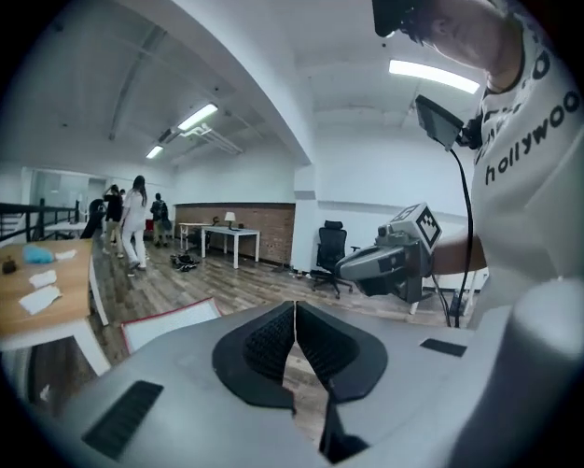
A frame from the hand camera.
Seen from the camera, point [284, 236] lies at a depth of 3.07 m.
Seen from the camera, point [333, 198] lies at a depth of 2.49 m.
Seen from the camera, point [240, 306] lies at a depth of 1.47 m.
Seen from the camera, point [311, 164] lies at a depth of 2.45 m.
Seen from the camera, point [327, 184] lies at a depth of 2.51 m.
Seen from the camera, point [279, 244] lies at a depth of 3.12 m.
